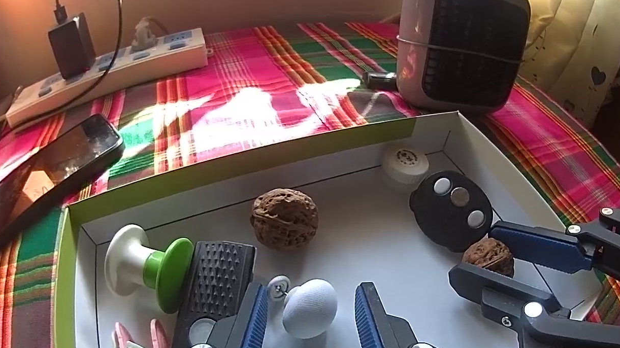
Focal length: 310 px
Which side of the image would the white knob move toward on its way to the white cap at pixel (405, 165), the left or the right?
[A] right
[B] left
A
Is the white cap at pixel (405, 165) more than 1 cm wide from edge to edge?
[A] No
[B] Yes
B
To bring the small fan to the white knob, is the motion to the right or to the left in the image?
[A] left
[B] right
A
